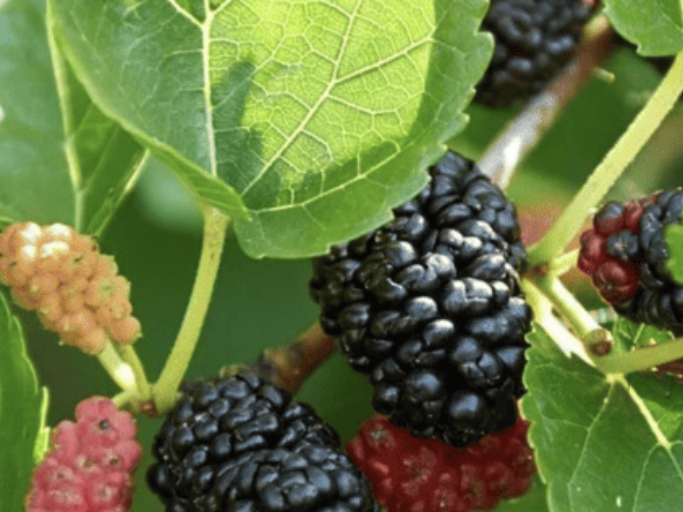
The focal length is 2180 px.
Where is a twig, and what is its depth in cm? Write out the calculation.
Position in the image: (547, 104)
Edge pixels: (489, 177), (610, 28)
Apparent span = √((610 − 489)² + (177 − 28)²) = 192 px
Physical span ≈ 2.0 cm
Distance = focal length × physical span / apparent span = 2180 × 2.0 / 192 = 22.7 cm
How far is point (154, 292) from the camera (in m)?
0.257
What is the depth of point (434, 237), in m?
0.183
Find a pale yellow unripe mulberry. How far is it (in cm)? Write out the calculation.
Position in the image: (67, 284)
Edge pixels: (4, 229), (133, 341)
Apparent span = √((133 − 4)² + (341 − 229)²) = 171 px
Physical span ≈ 1.5 cm
Distance = focal length × physical span / apparent span = 2180 × 1.5 / 171 = 19.1 cm
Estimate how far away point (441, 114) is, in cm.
18.1
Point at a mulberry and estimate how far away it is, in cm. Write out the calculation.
Position in the image: (434, 308)
Edge pixels: (434, 166), (441, 438)
Apparent span = √((441 − 434)² + (438 − 166)²) = 272 px
Physical span ≈ 2.3 cm
Distance = focal length × physical span / apparent span = 2180 × 2.3 / 272 = 18.4 cm
